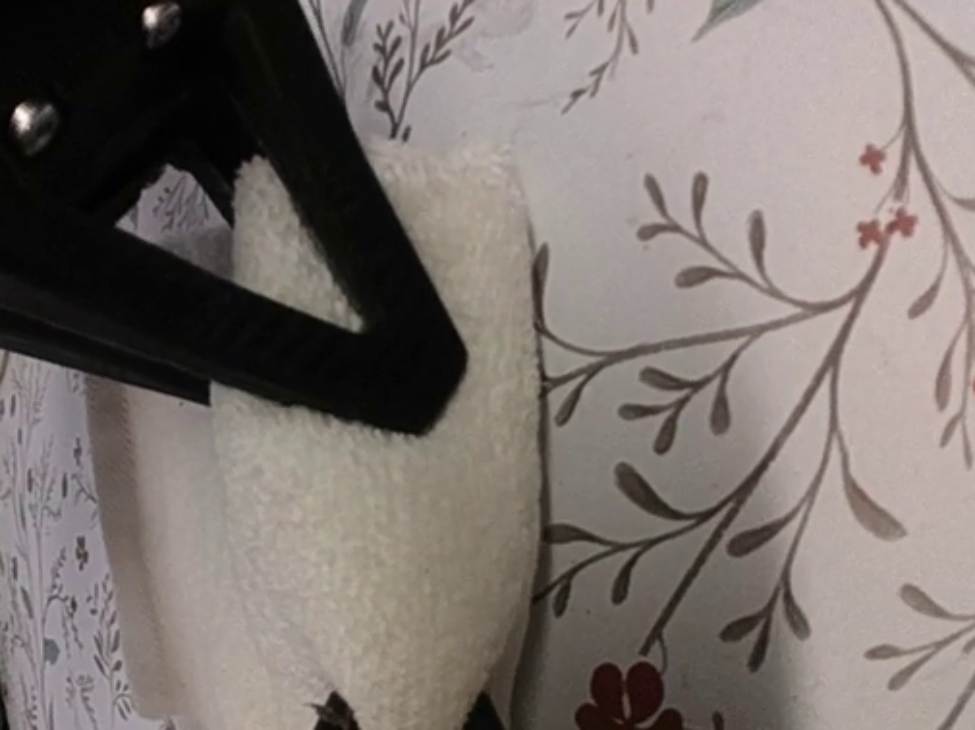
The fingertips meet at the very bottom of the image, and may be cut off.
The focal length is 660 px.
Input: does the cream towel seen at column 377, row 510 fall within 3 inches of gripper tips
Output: Yes
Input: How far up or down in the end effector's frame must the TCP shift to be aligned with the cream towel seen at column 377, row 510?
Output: 1.4 inches up
